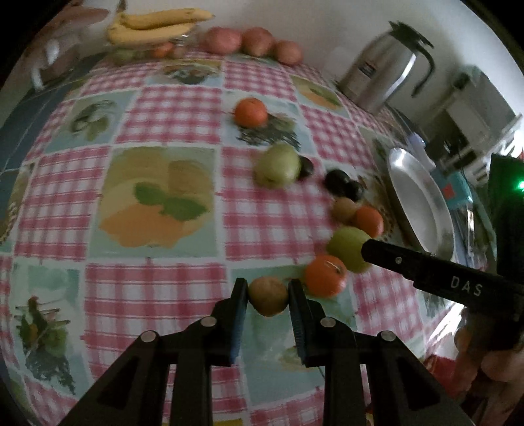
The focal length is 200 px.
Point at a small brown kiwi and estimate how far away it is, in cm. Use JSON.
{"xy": [268, 296], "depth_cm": 10.6}
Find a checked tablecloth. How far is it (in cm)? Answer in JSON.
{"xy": [157, 209], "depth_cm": 15.2}
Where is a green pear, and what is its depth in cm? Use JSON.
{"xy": [348, 254], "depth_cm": 16.7}
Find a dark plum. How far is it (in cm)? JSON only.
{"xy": [306, 167], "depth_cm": 20.0}
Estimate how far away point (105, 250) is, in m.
0.124
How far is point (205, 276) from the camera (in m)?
0.146
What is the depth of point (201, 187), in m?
0.173
